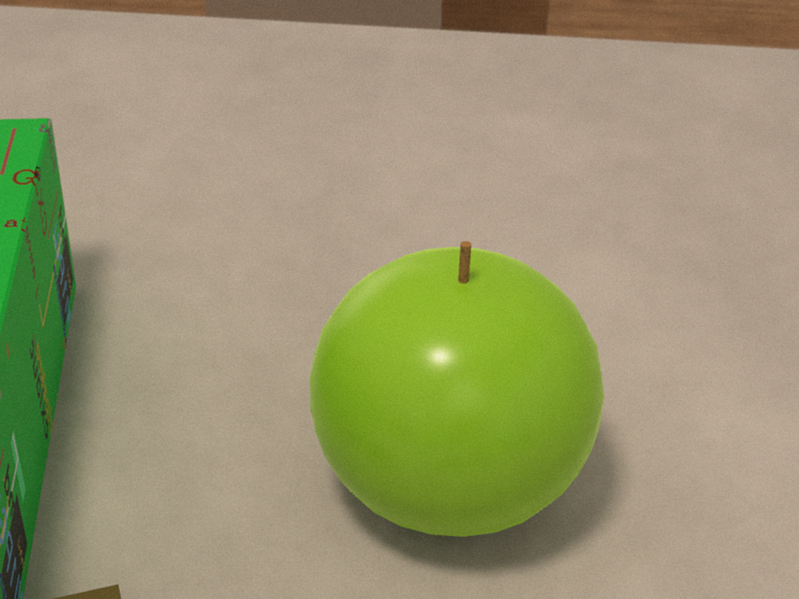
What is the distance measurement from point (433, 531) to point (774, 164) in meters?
0.241

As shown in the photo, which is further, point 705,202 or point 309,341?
point 705,202

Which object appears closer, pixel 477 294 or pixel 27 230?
pixel 477 294

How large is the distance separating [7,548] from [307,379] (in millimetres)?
109

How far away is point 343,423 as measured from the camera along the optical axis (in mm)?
297

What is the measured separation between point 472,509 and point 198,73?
0.943 ft

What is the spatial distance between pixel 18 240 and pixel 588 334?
14.1 cm

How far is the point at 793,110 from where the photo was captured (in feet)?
1.686

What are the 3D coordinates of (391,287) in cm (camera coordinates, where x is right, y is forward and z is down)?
(-0.2, 30.2, -0.3)

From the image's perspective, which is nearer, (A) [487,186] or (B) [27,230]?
(B) [27,230]

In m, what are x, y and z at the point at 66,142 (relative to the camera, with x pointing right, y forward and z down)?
(-0.123, 0.478, -0.058)

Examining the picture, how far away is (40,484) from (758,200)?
266 millimetres

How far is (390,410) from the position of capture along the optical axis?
288 millimetres

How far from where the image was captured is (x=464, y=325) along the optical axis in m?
0.289

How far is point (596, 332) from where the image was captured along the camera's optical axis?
0.394 m

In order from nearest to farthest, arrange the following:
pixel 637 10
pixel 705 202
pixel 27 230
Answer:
pixel 27 230
pixel 705 202
pixel 637 10

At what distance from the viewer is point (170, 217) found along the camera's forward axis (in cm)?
43.9

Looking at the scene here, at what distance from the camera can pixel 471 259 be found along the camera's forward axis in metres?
0.309

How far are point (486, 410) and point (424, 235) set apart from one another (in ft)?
0.516

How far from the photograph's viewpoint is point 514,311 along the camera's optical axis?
0.294 meters

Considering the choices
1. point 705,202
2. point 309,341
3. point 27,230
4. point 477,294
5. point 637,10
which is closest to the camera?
point 477,294

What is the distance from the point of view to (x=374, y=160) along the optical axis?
0.473 metres

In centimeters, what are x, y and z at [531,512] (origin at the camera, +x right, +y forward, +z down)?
(3.1, 30.4, 5.0)
